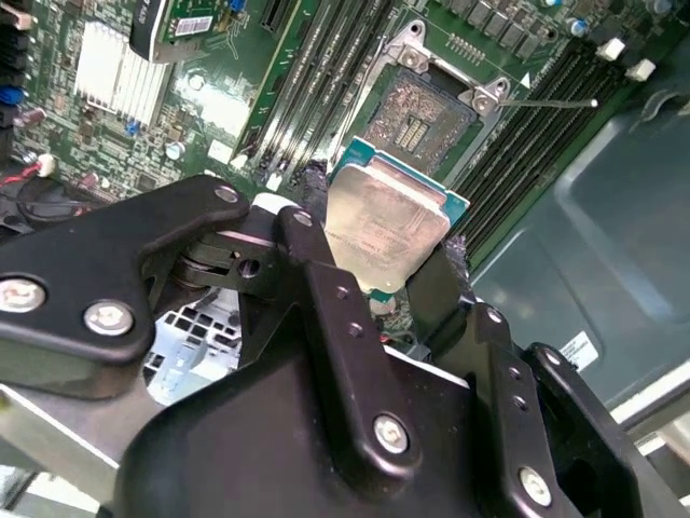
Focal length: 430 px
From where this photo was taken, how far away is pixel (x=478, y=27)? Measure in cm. about 21.5 centimeters
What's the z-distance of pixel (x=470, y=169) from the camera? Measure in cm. about 25.8 centimeters
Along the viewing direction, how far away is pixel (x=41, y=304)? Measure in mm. about 57 millimeters
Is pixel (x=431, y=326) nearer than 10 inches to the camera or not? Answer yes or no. yes
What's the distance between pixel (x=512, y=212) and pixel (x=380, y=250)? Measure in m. about 0.155 meters
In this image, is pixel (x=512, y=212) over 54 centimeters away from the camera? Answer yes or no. no
